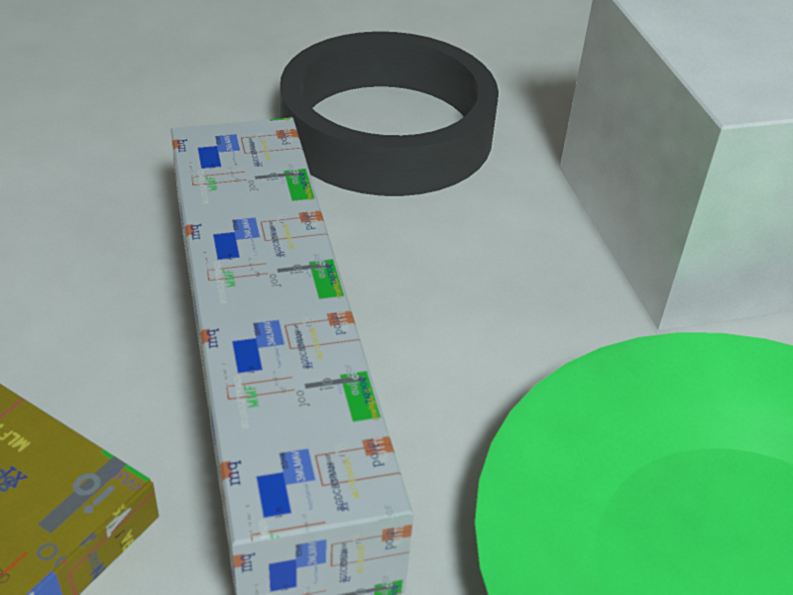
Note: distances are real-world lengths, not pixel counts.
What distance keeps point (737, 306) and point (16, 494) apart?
0.250 m

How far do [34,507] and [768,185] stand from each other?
244 millimetres

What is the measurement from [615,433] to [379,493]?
0.093m

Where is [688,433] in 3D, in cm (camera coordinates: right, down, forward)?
(9.3, 4.3, 32.8)

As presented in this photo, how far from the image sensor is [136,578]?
287mm

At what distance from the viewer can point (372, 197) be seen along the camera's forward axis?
0.420 m

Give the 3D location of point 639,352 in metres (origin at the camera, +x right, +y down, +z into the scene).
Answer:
(0.079, 0.018, 0.336)

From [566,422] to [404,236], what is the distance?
0.117 meters

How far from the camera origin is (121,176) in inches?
16.62

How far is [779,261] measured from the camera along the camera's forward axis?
0.361 meters

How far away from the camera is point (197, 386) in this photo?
340 mm

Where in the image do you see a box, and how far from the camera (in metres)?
(285, 373), 0.294 metres

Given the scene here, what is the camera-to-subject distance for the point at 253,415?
282 mm

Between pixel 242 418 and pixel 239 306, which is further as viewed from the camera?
pixel 239 306

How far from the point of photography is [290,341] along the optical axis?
30.4 centimetres

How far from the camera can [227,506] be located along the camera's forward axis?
260mm

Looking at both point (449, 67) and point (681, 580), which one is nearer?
point (681, 580)

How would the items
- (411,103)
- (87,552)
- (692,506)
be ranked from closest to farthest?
(87,552) → (692,506) → (411,103)
